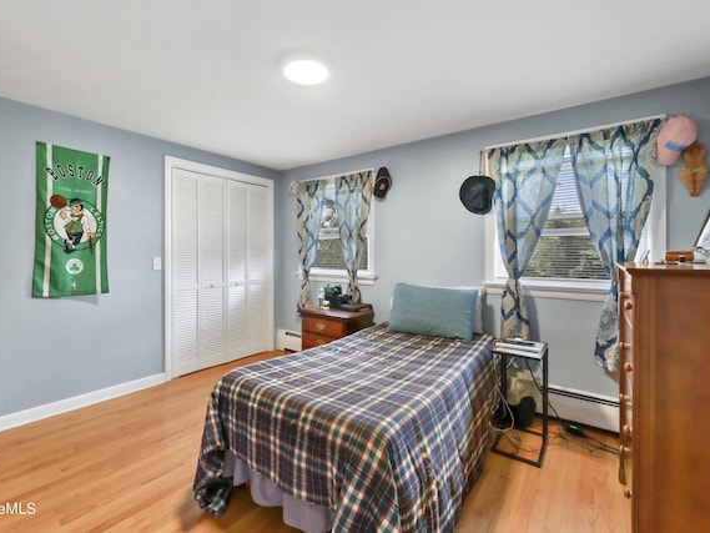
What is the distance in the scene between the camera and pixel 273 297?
449 cm

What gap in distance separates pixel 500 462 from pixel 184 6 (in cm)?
298

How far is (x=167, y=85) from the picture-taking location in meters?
2.21

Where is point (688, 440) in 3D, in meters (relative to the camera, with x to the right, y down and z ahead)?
(1.12, 0.58, 1.22)

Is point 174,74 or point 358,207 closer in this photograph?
point 174,74

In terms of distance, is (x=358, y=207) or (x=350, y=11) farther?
(x=358, y=207)

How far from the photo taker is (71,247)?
8.89 ft

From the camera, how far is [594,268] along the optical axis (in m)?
2.64

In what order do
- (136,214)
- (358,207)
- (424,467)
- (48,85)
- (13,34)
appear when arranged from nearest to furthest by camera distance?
(424,467) < (13,34) < (48,85) < (136,214) < (358,207)

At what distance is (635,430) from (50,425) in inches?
140

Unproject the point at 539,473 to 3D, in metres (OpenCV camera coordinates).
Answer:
(1.08, 1.21, 2.08)

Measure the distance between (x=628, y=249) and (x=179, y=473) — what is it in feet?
10.5

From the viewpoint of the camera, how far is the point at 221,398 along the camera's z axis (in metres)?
1.78

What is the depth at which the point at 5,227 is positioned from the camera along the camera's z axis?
7.86ft

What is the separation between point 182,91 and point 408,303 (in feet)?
7.46

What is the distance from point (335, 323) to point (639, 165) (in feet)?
8.51

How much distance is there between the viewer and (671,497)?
125 centimetres

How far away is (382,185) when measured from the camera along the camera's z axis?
11.6 feet

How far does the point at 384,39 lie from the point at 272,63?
66 centimetres

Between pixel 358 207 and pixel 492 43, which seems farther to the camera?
pixel 358 207

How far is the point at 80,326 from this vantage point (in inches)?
110

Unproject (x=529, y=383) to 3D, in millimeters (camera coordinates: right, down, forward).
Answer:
(1314, 885, 2678)

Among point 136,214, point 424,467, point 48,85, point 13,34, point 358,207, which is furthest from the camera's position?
point 358,207
